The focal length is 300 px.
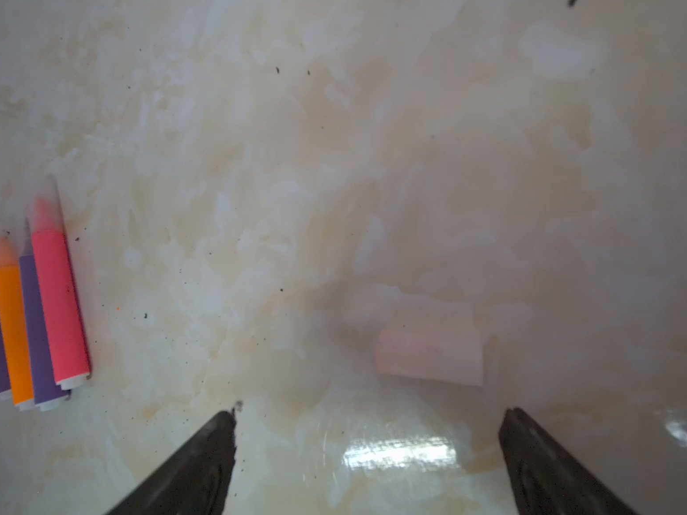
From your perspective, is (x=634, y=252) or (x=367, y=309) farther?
(x=367, y=309)

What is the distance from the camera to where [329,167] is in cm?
12.9

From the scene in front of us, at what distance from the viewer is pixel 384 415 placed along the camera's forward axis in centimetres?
11.7

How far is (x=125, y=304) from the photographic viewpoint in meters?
0.193

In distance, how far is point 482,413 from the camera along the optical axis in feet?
0.331

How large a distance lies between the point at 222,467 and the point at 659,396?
129 mm

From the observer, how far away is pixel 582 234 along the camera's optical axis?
0.288ft

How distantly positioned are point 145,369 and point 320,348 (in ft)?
0.399

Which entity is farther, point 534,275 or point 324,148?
point 324,148

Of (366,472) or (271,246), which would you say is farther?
(271,246)

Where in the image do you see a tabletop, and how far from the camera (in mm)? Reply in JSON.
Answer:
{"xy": [397, 450], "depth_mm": 115}

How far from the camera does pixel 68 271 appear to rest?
0.216 m

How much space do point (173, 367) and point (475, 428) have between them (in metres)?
0.157

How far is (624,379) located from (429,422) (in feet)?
0.209

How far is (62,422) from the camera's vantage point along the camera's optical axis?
0.738 feet

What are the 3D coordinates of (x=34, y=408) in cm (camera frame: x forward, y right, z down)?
(24.2, -23.1, 10.6)

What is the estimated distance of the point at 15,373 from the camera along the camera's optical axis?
0.741 ft

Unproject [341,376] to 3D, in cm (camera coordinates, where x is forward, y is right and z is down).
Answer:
(12.6, 0.0, 4.7)
